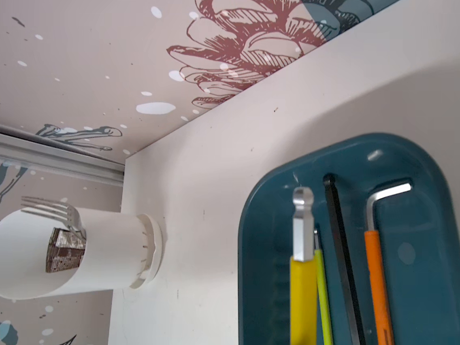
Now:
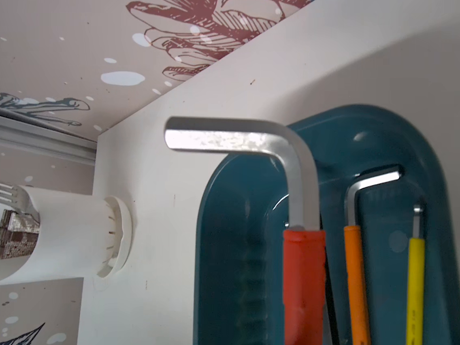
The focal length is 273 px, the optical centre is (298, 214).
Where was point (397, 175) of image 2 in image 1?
[409, 186]
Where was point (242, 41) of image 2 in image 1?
[265, 74]
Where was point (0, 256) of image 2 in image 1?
[48, 270]
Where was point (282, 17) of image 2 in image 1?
[301, 54]
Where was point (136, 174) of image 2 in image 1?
[165, 193]
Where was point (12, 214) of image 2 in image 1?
[60, 231]
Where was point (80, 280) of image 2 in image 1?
[110, 293]
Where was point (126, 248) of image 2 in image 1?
[158, 261]
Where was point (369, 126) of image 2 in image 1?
[382, 147]
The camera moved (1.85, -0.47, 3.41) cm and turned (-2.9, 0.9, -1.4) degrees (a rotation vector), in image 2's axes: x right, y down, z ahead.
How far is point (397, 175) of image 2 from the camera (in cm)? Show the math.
In image 1: (409, 186)
Lens distortion: small
Corrected for the turn = (409, 186) rotated by (2.9, -0.9, 1.4) degrees = (406, 175)
Shift in x = 406 − 397 = 9 px, too small to triangulate
Depth by eye ≈ 17.7 cm
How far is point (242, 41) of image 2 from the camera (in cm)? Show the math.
In image 1: (265, 74)
Lens distortion: small, but non-square pixels can throw off triangulation
Depth by eye ≈ 30.4 cm
